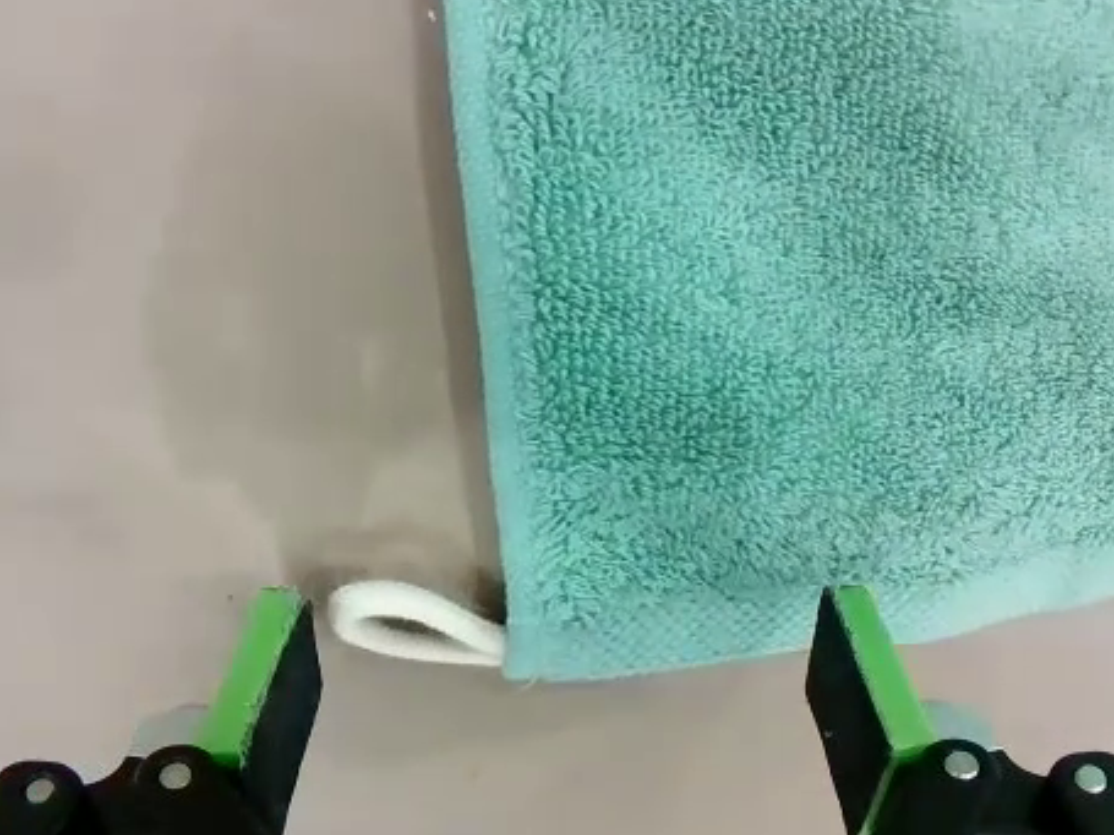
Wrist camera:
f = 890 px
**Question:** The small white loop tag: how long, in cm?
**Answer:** approx. 3.1 cm

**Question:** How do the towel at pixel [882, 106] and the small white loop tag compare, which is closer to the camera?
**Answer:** the towel

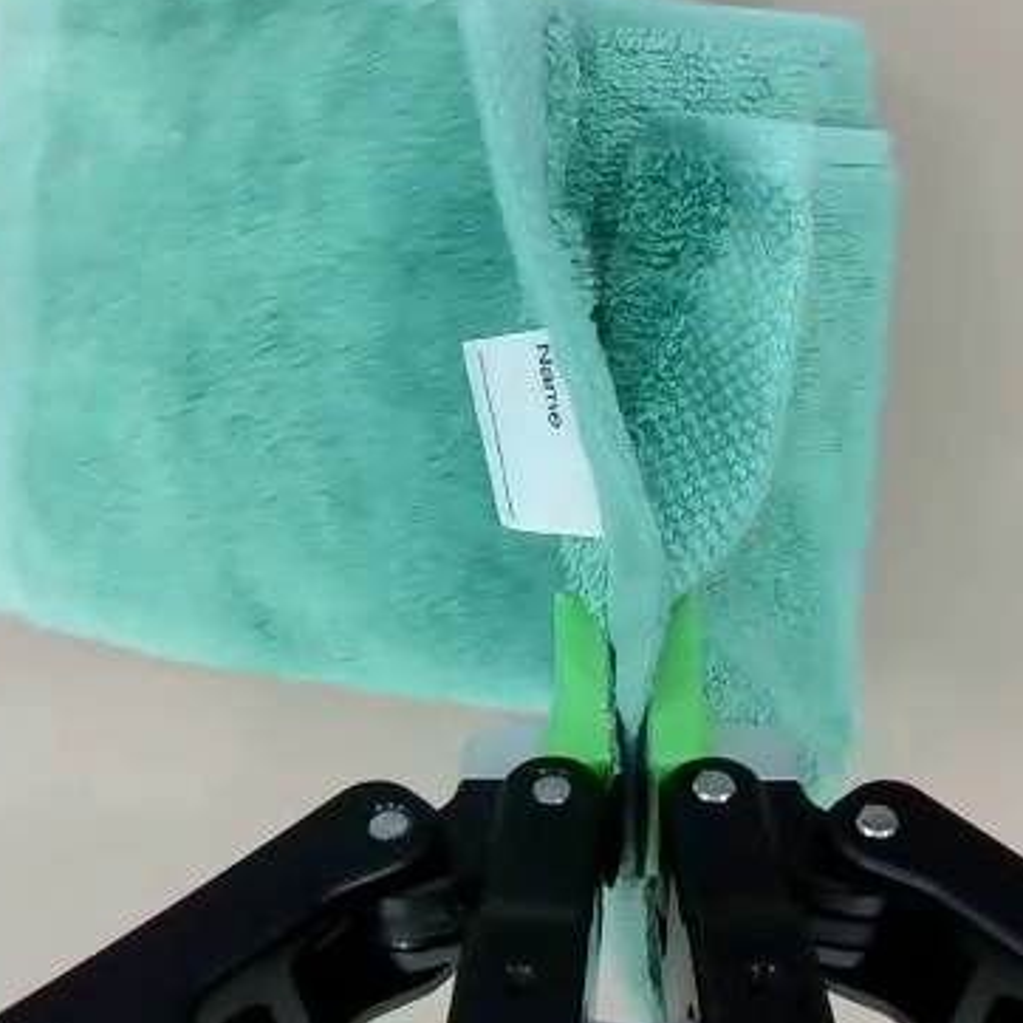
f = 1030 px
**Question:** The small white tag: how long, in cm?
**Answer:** approx. 2.7 cm

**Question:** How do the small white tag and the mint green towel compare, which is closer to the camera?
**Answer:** the small white tag

